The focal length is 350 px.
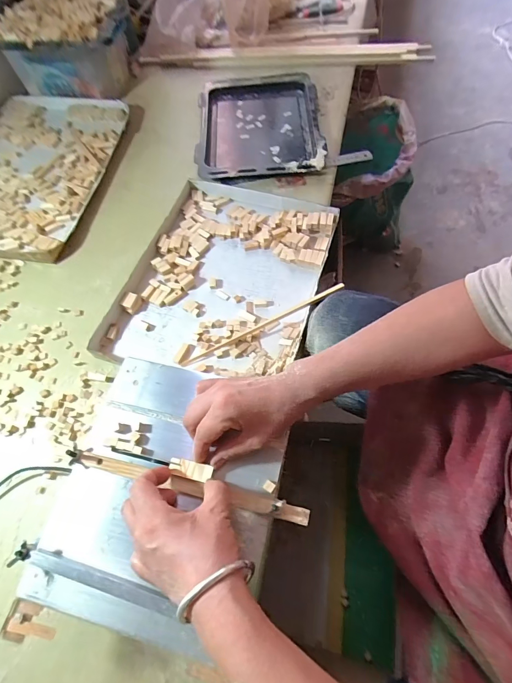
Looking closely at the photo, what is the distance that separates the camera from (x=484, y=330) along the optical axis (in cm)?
32.3

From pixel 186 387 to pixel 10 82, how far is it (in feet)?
3.21

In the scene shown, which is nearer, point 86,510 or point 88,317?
point 86,510

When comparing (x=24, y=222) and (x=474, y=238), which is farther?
(x=474, y=238)

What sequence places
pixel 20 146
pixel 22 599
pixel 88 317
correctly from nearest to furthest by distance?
1. pixel 22 599
2. pixel 88 317
3. pixel 20 146

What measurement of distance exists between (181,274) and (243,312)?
12.8cm

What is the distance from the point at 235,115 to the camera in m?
0.82

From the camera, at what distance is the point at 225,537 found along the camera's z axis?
11.71 inches

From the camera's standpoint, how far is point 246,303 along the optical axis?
584 millimetres

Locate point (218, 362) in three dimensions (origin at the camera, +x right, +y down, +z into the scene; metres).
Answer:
(-0.057, 0.032, 0.536)

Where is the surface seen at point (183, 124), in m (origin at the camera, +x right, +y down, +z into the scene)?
(-0.173, -0.513, 0.832)

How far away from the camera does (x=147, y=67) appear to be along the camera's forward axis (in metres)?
0.96

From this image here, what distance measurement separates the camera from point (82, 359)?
558 mm

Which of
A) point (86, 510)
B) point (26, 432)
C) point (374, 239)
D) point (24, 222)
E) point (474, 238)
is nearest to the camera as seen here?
point (86, 510)

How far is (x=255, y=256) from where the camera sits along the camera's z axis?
0.63m

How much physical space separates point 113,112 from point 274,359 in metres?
0.74

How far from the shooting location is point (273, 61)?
2.982 ft

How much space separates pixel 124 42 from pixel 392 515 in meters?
1.18

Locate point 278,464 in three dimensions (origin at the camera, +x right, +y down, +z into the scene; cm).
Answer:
(2.5, 13.4, 38.4)

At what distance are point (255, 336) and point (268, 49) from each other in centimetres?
87.3

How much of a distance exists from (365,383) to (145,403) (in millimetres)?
258

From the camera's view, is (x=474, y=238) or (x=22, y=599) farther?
(x=474, y=238)

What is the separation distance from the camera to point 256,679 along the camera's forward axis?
0.23 m
